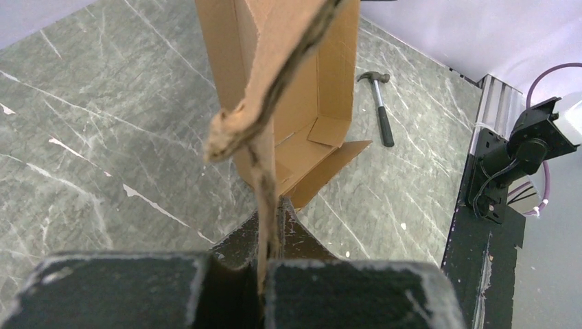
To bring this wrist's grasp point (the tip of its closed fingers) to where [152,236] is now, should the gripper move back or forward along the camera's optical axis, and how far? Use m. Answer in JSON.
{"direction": "forward", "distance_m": 0.206}

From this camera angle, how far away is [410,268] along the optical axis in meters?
0.033

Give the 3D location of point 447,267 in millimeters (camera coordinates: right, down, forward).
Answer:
(233, 150, 434)

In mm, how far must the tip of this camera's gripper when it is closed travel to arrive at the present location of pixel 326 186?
306

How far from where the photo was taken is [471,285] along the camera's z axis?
0.429 meters

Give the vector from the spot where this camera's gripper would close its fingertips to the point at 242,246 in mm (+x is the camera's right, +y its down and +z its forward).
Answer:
(-7, 5, -66)

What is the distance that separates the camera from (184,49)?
0.504 meters

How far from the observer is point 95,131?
15.68 inches

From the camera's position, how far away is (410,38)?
684 mm

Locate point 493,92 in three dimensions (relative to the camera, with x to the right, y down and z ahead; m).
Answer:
(0.464, -0.170, 0.671)

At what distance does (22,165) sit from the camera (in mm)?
356

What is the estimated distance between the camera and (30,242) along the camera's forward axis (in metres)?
0.322

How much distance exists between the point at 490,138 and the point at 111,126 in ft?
2.193

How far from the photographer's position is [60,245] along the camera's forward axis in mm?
328

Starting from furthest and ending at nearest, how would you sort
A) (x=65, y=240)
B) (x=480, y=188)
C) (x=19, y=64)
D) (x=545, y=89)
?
(x=545, y=89) → (x=480, y=188) → (x=19, y=64) → (x=65, y=240)

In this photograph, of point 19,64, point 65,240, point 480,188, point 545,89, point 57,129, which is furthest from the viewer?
point 545,89

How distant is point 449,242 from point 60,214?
20.92 inches

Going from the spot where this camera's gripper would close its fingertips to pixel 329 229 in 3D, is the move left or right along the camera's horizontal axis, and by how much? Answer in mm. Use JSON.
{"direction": "right", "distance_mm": 61}

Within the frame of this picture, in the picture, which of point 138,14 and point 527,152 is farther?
point 138,14

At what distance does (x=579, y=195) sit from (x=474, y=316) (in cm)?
38.8

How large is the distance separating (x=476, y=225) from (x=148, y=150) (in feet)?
1.703

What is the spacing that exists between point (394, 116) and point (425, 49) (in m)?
0.253

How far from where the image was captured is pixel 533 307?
437mm

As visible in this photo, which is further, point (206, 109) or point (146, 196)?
point (206, 109)

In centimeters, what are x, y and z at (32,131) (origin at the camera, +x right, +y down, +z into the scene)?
(-33.2, -4.5, 37.8)

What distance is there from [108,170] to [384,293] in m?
0.425
